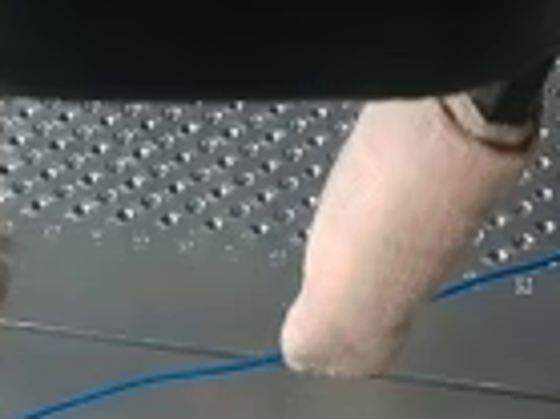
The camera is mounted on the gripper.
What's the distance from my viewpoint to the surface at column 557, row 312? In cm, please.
51.7cm, roughly.
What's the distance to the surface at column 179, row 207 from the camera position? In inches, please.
I'd say 21.5in.
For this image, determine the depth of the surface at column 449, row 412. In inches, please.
Around 18.9in.
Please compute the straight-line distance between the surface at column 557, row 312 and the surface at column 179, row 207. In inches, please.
approx 6.4in
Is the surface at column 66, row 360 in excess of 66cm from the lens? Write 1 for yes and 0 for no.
0
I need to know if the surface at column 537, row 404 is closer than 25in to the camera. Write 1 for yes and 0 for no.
1
